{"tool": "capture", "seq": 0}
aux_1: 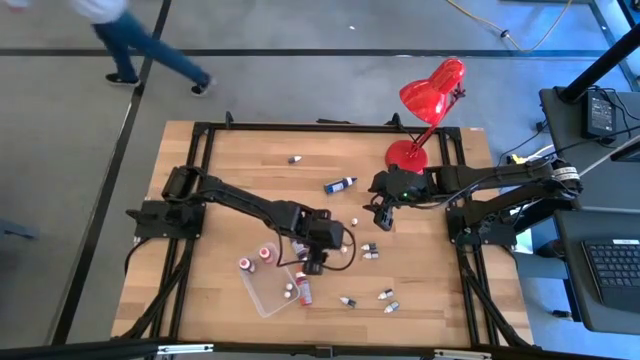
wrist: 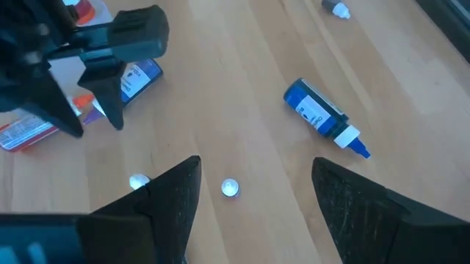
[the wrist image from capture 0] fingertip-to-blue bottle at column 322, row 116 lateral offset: Right 4 in
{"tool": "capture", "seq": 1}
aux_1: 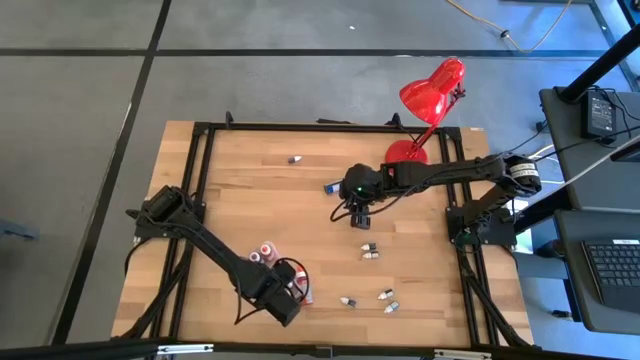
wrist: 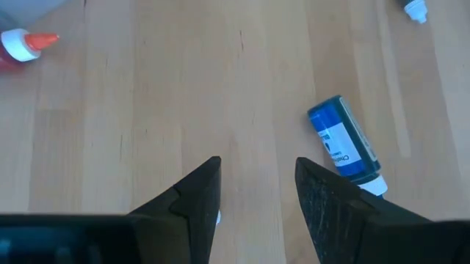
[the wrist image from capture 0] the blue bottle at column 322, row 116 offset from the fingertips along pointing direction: 7 in
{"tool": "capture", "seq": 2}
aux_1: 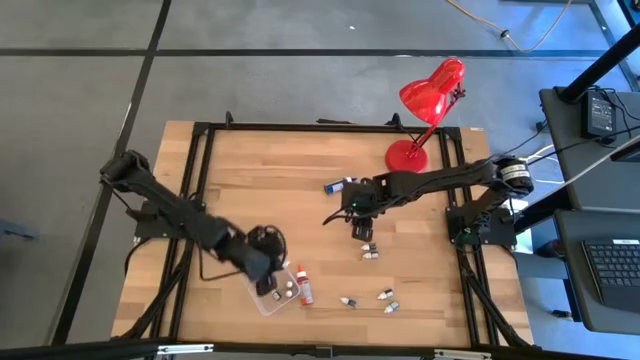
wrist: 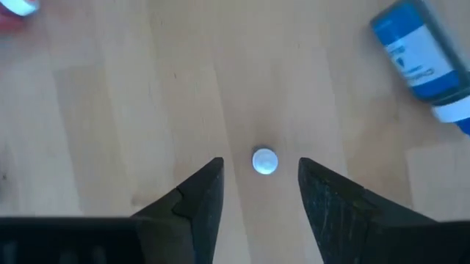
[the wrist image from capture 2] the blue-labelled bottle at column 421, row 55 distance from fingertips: 6 in
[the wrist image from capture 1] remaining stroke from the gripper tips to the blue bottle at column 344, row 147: 4 in
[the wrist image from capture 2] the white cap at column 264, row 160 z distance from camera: 7 in
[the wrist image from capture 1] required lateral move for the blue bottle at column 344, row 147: Right
